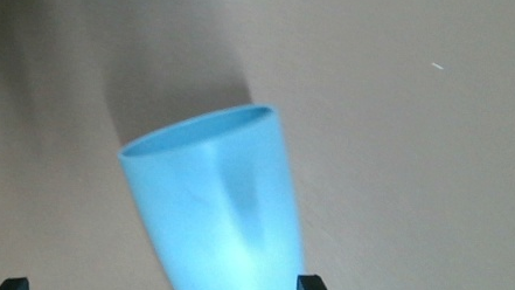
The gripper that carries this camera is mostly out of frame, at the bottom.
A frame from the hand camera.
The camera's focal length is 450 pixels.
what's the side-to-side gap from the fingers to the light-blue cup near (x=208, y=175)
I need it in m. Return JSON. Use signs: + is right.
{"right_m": 0.017}
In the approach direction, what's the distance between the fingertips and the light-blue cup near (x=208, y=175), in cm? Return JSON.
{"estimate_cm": 3.9}
